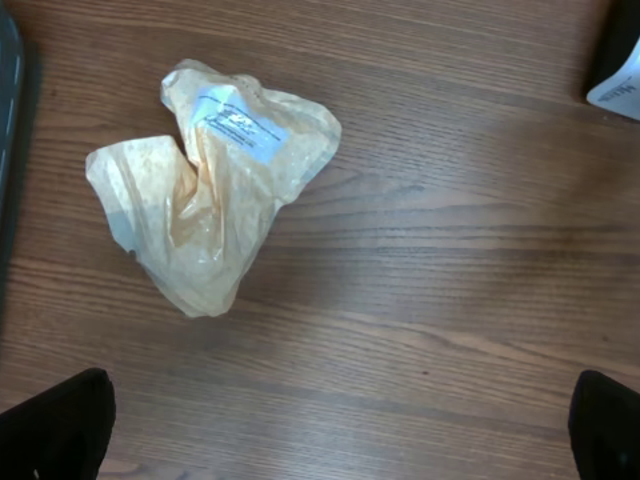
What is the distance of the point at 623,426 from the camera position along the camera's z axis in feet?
0.23

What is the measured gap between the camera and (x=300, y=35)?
36.1cm

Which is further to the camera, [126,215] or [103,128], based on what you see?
[103,128]

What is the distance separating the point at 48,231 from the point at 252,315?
18.4 centimetres

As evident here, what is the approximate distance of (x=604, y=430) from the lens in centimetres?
7.8

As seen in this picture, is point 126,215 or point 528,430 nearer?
point 126,215

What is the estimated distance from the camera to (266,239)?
1.223 feet

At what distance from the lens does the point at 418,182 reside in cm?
37.1

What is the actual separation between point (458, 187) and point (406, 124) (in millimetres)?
70

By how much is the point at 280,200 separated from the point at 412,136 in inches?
4.94

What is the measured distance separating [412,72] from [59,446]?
1.181 ft

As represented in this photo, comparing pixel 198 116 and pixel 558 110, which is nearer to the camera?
pixel 198 116

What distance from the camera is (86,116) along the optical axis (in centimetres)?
36.3

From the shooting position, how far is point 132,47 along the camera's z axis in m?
0.36

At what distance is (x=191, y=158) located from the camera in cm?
31.4

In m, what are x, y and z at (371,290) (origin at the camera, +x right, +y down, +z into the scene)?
(0.045, 0.044, 0.376)

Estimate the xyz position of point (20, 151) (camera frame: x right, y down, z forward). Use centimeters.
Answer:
(-24.6, -7.3, 36.3)

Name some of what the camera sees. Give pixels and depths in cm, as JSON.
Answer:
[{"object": "crumpled tan bag", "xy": [208, 180], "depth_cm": 31.5}]
